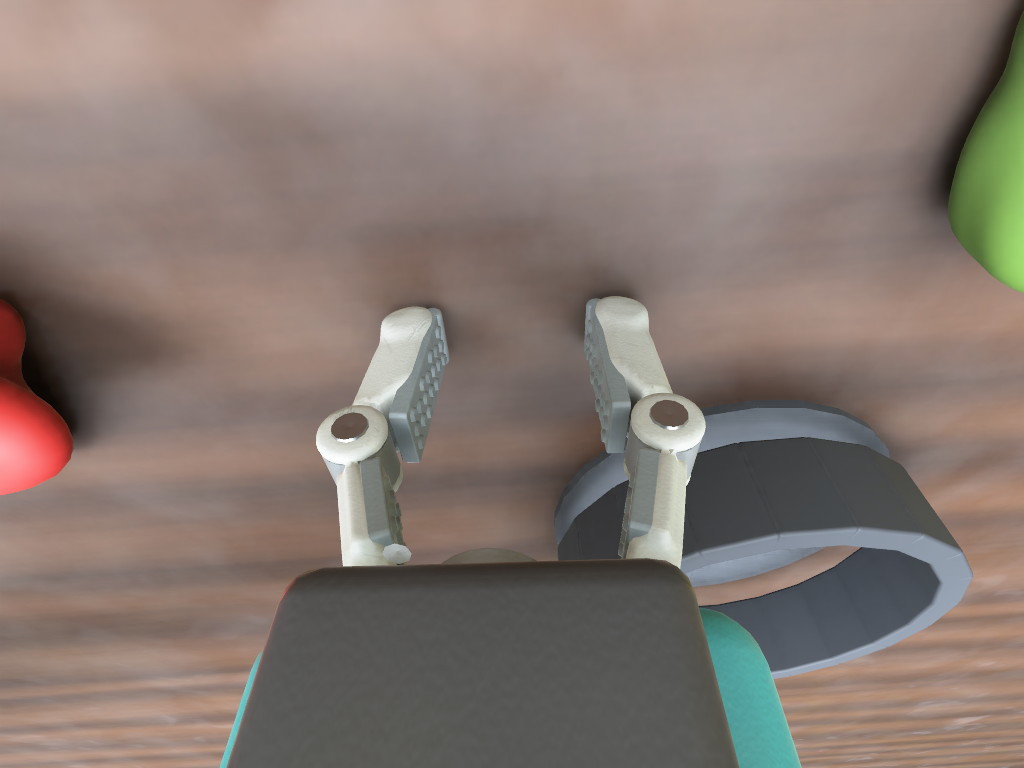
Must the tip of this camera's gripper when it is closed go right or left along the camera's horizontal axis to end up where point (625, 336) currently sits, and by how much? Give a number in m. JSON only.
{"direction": "right", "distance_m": 0.024}

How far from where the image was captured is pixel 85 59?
0.281 feet

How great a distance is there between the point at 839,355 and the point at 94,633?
1.054ft

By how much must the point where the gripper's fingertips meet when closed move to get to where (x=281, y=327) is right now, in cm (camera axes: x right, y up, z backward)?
(-5.5, 0.7, -0.5)

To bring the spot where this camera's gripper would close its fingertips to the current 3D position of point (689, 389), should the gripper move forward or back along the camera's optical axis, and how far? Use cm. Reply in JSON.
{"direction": "forward", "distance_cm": 2.7}

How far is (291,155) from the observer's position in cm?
9.8

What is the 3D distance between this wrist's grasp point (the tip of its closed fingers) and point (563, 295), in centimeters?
1.9

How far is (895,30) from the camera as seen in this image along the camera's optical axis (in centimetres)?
8.8

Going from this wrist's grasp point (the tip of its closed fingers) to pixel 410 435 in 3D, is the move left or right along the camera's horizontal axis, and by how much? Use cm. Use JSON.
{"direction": "left", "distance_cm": 2.0}

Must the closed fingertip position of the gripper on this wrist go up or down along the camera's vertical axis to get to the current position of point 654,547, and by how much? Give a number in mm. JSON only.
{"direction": "down", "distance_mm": 31}

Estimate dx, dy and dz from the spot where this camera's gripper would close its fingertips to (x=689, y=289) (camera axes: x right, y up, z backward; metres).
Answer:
(0.041, 0.015, -0.003)

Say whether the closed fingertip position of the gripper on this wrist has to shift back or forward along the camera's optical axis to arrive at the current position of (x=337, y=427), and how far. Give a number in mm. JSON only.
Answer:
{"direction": "back", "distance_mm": 25}

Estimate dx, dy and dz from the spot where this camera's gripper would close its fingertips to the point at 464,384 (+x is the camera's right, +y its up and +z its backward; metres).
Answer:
(-0.013, -0.007, -0.021)

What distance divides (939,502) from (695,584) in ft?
0.314

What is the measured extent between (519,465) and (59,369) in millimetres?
124

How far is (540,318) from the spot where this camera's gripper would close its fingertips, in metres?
0.013

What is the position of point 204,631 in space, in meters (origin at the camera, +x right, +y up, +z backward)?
(-0.144, -0.116, -0.247)

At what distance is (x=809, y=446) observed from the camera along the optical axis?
5.45 inches

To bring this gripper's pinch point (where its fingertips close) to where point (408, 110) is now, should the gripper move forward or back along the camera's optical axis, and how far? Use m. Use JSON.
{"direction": "back", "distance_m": 0.027}

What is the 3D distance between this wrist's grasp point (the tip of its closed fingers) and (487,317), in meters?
0.012
